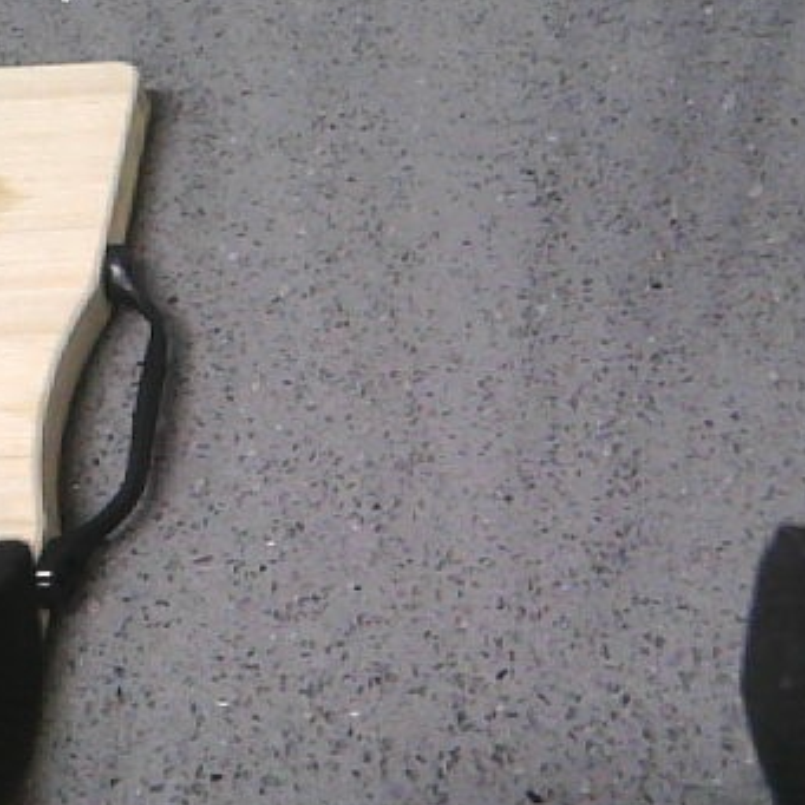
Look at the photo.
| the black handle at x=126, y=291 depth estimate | 13.6 in |
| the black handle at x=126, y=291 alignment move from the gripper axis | Left: 3.2 in and down: 1.9 in |
